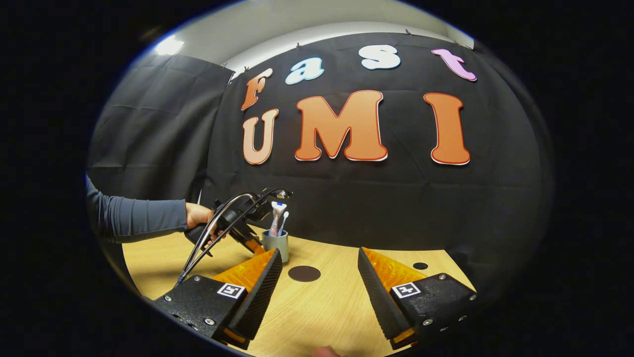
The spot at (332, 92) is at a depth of 0.533 m.
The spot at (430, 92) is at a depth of 0.366 m.
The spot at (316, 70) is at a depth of 0.558 m.
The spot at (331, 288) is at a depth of 0.307 m.
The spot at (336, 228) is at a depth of 0.583 m.
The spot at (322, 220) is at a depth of 0.605 m.
